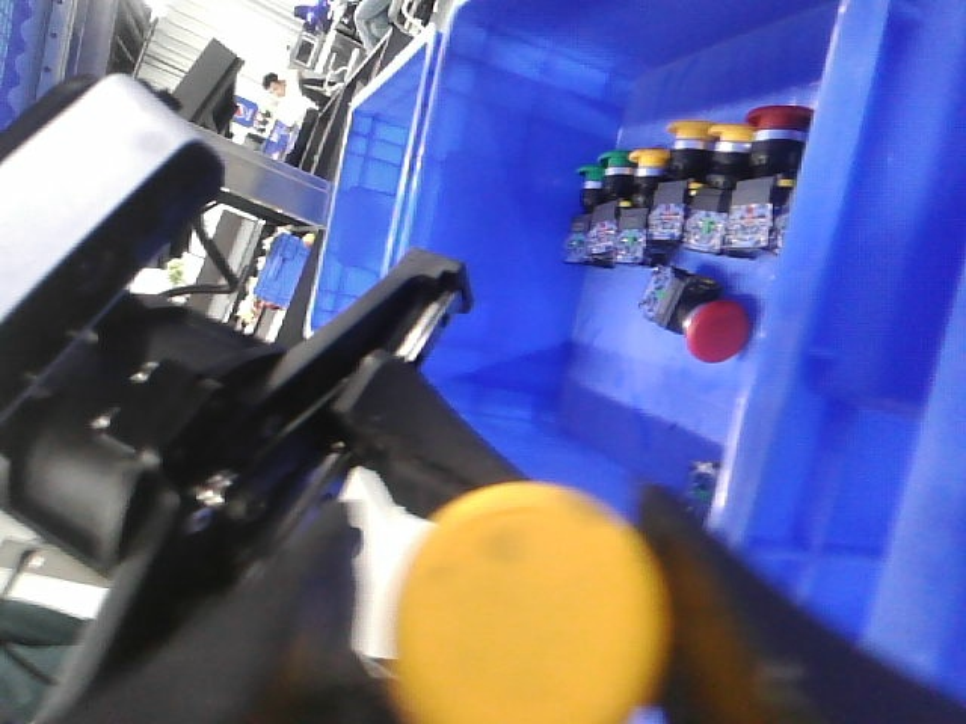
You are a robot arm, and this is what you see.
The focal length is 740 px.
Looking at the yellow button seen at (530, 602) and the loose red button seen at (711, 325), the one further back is the loose red button.
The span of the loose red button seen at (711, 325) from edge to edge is 3.9 cm.
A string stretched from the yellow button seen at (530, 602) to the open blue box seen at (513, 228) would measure 51.3 cm.
